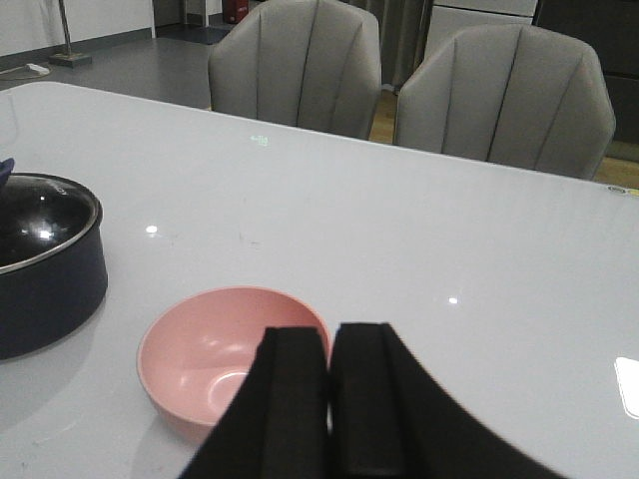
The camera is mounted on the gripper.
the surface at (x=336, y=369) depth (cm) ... 9.7
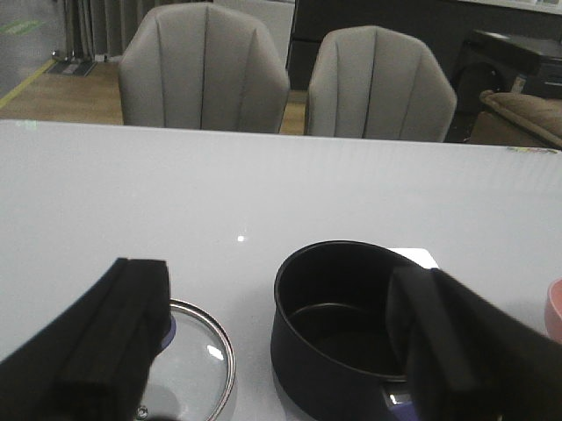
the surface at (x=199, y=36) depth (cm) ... 127.8
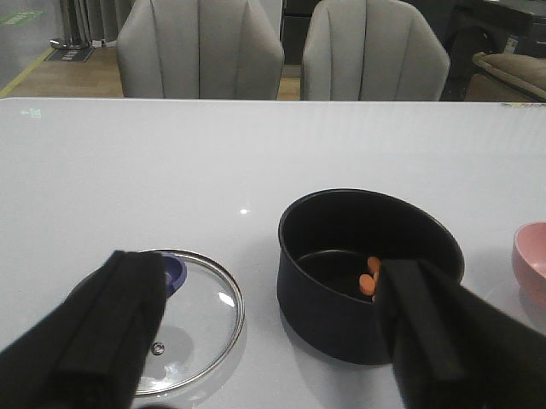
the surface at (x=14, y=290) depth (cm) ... 42.0
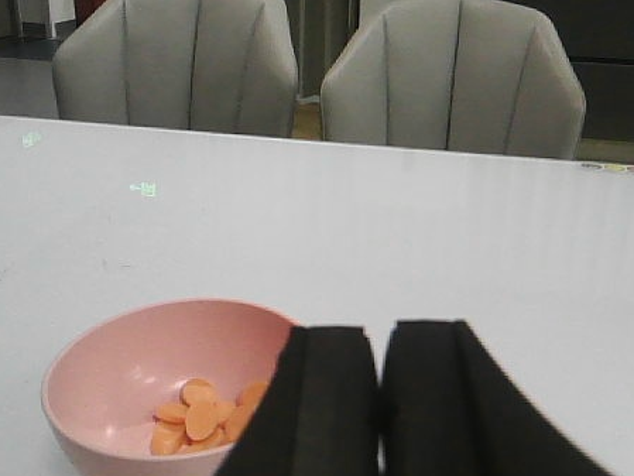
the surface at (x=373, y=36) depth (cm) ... 128.1
